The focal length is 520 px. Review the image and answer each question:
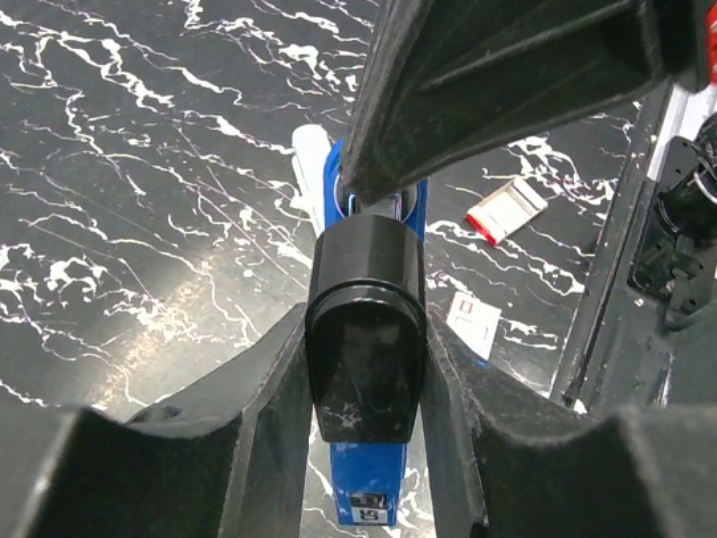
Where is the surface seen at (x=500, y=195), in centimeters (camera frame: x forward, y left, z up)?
(47.9, -13.2, 6.9)

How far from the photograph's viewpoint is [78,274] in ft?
1.36

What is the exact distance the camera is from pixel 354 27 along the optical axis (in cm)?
56.7

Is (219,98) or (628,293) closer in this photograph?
(628,293)

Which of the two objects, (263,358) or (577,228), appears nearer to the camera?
(263,358)

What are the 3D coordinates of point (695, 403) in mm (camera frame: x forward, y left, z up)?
(408, -270, -108)

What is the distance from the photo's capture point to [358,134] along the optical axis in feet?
0.44

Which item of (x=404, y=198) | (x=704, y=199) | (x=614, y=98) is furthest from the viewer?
(x=704, y=199)

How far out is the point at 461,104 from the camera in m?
0.13

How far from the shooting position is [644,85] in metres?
0.12

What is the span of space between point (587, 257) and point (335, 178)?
0.37 m

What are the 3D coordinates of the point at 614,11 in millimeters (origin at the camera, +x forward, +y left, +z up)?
(105, -54, 54)

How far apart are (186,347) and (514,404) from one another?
0.35 meters

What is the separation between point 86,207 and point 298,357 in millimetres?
410

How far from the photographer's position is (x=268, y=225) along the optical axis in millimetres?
448

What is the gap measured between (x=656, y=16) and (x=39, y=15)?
621mm

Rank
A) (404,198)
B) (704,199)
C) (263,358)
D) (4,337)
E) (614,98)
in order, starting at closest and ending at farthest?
(263,358) → (614,98) → (404,198) → (4,337) → (704,199)

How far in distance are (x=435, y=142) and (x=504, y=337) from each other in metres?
0.32

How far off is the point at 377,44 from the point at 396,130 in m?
0.02

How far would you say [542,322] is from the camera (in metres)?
0.43

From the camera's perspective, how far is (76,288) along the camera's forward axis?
40.9 cm

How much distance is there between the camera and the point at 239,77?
52.0 cm

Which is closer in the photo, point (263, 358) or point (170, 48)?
point (263, 358)
